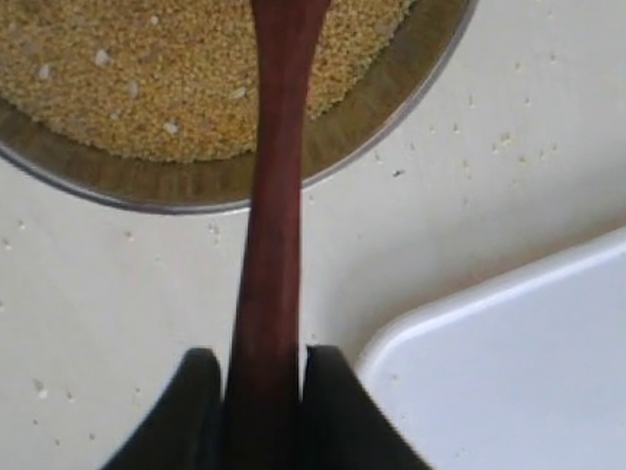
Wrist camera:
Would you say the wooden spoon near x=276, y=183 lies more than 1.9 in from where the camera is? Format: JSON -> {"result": true}
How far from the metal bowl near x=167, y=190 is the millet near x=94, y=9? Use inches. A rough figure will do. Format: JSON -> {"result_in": 2}
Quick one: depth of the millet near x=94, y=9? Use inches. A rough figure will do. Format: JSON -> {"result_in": 7}
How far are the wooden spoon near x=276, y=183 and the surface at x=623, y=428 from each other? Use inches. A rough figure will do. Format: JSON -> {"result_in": 13}
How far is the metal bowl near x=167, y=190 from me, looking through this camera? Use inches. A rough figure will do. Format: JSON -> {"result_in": 7}
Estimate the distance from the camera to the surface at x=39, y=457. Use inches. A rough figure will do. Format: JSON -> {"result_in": 10}
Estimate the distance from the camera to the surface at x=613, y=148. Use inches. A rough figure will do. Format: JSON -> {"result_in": 12}
